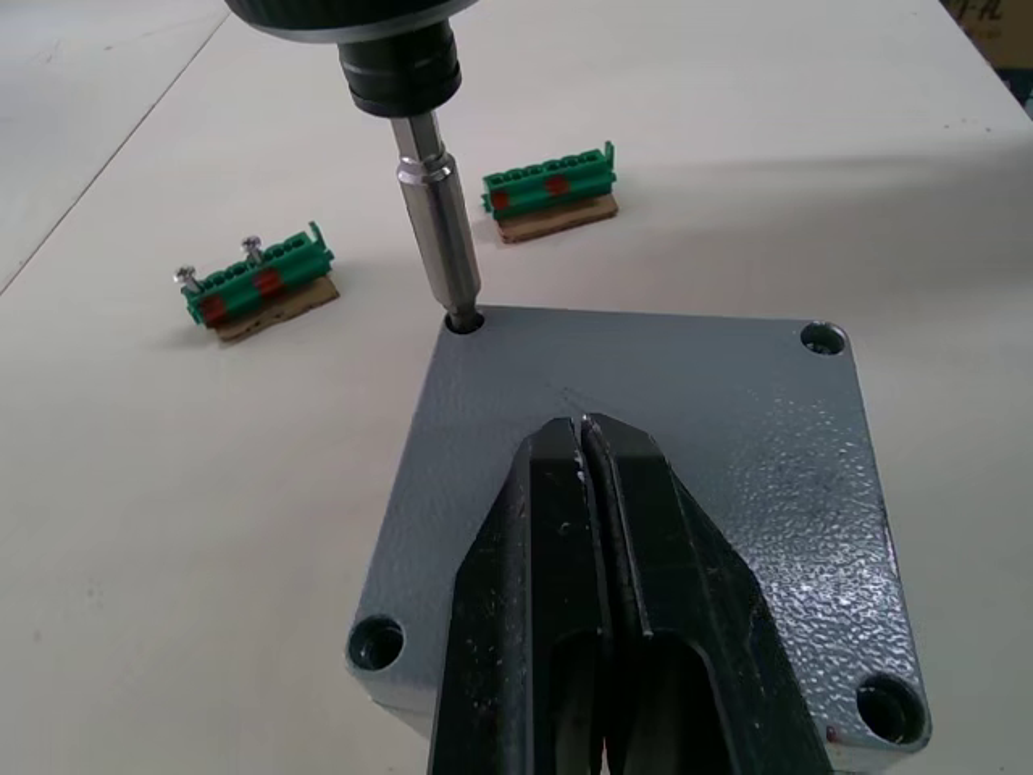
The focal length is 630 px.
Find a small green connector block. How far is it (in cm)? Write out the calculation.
Location: (557, 181)
Opposite edges: (544, 162), (556, 204)
Apparent span = √((556 - 544)² + (204 - 162)²) = 44 px
True span ≈ 1.5 cm
Distance = focal length · true span / apparent span = 630 · 1.5 / 44 = 21.5 cm
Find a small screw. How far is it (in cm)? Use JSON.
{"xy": [184, 275], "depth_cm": 19.3}
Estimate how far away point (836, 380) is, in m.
0.11
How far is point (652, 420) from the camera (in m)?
0.11
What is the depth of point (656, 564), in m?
0.07
